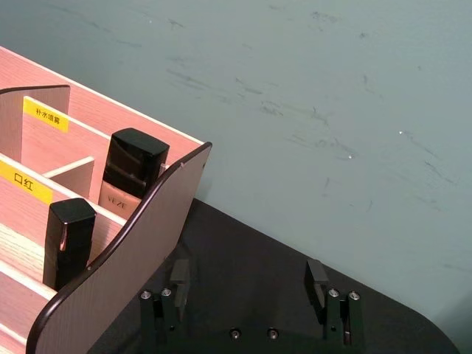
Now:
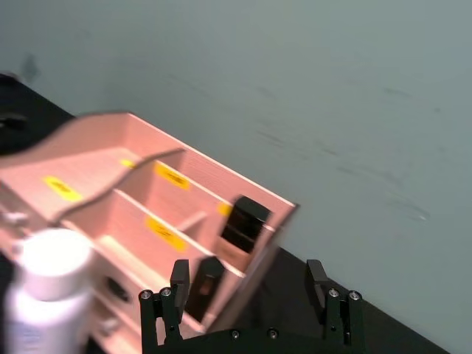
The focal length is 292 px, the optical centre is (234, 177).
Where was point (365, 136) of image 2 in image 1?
[287, 68]
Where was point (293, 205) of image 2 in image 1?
[203, 143]
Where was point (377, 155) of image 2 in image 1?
[300, 90]
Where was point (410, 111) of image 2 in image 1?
[332, 37]
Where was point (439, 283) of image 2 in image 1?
[365, 223]
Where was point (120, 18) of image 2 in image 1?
out of view
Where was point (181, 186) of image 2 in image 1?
[59, 126]
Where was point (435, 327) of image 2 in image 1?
[362, 267]
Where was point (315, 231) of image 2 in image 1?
[242, 183]
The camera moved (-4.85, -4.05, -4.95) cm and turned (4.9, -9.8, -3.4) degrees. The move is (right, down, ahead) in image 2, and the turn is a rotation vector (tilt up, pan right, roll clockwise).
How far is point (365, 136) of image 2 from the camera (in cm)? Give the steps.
In image 1: (287, 68)
Lens distortion: small
Without the rotation = (287, 68) rotated by (-4.9, 9.8, 3.4) degrees = (344, 96)
Disparity in y = 96 - 136 = -40 px
Pixels from centre = 96 - 177 = -81 px
Depth = (focal length · move down - pixels from centre · move ahead) / disparity = (292 · (-4.05) - (-81) · (-4.95)) / (-40) = (-1182.6 - 400.95) / (-40) = -1583.55 / (-40) = 39.6 cm
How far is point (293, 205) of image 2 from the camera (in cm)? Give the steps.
In image 1: (203, 143)
Lens distortion: small
Without the rotation = (203, 143) rotated by (-4.9, 9.8, 3.4) degrees = (254, 168)
Disparity in x = 254 - 293 = -39 px
Pixels from centre = 254 - 234 = 20 px
Depth = (focal length · move right - pixels from centre · move ahead) / disparity = (292 · (-4.85) - 20 · (-4.95)) / (-39) = (-1416.2 - (-99)) / (-39) = -1317.2 / (-39) = 33.8 cm
